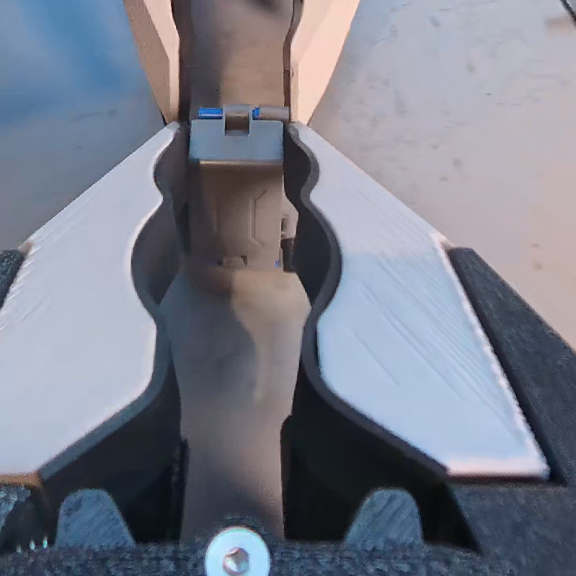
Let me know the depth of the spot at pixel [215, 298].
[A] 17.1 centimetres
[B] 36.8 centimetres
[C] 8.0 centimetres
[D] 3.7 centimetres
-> A
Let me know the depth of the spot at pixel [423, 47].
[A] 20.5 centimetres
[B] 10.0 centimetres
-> A
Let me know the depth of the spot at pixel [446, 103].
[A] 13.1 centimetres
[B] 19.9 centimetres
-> B
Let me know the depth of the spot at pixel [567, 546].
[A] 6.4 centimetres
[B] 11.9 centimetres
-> A
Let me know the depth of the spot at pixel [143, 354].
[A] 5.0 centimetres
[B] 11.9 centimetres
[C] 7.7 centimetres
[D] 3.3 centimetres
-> C
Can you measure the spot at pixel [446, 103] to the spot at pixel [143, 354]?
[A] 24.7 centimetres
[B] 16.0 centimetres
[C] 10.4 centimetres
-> B
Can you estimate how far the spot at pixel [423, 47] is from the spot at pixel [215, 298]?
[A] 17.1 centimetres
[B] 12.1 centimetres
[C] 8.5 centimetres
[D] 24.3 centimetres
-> B
